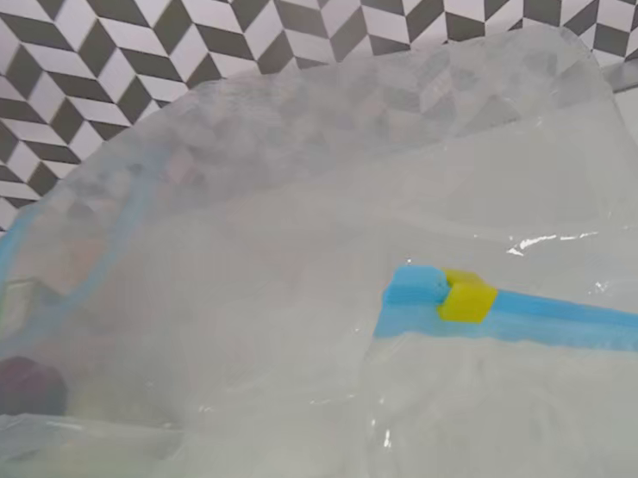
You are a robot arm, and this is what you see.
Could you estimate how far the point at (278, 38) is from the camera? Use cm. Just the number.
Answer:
37.6
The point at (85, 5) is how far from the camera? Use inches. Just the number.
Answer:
13.6
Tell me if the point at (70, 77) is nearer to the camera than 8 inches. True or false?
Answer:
False
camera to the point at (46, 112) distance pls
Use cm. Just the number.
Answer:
40.5
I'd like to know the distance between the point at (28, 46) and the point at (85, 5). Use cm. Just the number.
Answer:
4.8
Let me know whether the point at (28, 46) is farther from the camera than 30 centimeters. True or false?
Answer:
True
